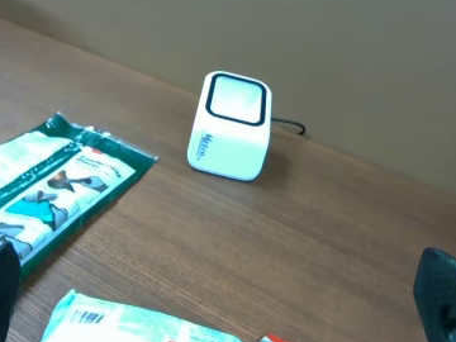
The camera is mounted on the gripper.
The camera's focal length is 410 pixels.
The straight-line distance between the gripper tips and the barcode @ 82,318 is 20.3 centimeters.
Depth-wise, along the approach, the green packet @ 20,195 lies in front of the fingers by 21.8 centimeters.
The side of the gripper that the green packet @ 20,195 is on is the left.
